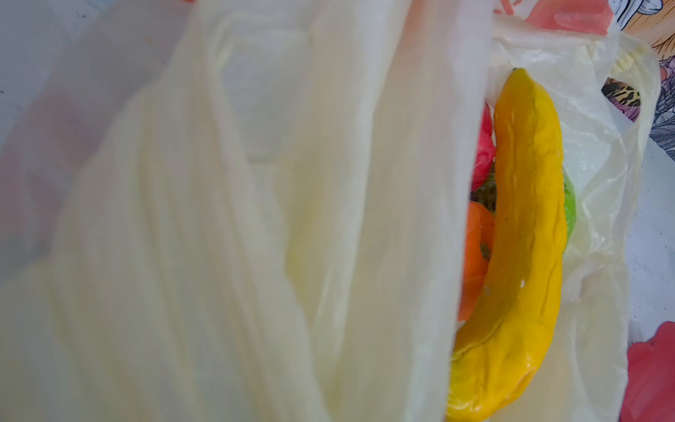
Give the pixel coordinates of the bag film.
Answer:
[222, 243]

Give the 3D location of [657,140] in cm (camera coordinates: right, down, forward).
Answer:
(65.7, -13.4, 64.7)

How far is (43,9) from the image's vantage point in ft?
0.503

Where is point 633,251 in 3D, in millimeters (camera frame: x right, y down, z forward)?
(381, 49, 403)

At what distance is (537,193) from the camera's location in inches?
5.89

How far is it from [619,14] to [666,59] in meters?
0.133

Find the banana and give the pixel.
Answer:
(523, 243)

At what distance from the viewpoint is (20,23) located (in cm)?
14.7

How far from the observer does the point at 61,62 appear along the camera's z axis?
14.9 cm

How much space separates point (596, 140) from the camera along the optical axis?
0.217m

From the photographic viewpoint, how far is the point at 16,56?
14.2cm

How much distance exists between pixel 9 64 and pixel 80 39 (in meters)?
0.029

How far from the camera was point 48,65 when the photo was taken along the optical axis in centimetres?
14.7

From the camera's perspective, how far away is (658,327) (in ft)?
1.123
